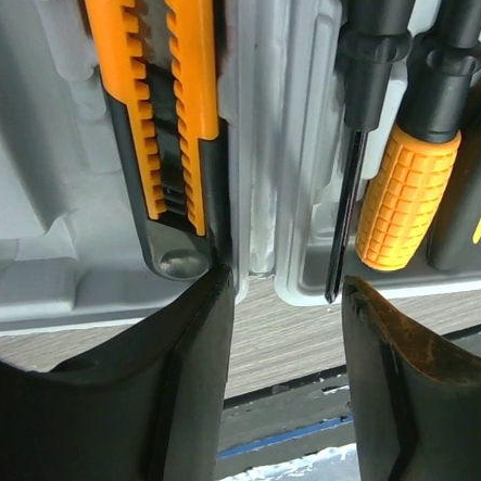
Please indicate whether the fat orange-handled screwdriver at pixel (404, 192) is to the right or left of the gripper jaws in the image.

right

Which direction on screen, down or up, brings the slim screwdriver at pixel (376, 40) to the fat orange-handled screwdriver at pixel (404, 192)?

down

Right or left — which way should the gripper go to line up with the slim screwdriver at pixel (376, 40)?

right

